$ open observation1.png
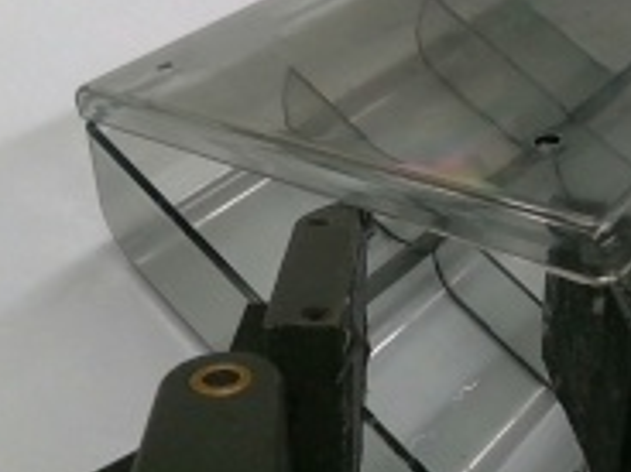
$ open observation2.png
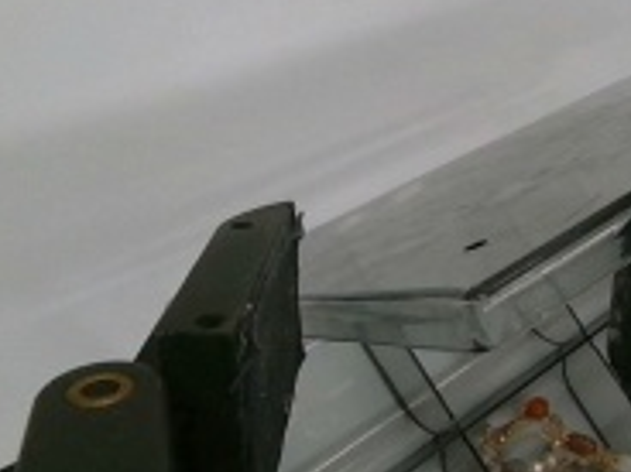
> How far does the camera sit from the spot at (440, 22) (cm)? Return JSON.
{"result_cm": 30.9}
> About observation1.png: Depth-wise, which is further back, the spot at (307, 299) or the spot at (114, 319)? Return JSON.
{"result": "spot at (114, 319)"}
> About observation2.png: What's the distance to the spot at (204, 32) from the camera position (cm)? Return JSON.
{"result_cm": 27.3}
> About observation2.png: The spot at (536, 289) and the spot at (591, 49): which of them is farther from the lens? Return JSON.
{"result": "spot at (591, 49)"}
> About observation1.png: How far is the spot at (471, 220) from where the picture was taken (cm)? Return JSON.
{"result_cm": 8.9}
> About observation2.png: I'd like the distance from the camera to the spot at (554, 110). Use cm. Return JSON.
{"result_cm": 31.1}
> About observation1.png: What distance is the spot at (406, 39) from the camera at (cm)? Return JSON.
{"result_cm": 16.0}
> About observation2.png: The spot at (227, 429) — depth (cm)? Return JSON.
{"result_cm": 7.6}
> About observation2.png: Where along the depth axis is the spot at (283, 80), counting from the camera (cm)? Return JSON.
{"result_cm": 27.4}
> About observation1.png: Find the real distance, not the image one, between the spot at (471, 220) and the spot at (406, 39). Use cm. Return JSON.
{"result_cm": 8.2}
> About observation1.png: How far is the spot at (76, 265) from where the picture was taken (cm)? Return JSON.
{"result_cm": 19.2}
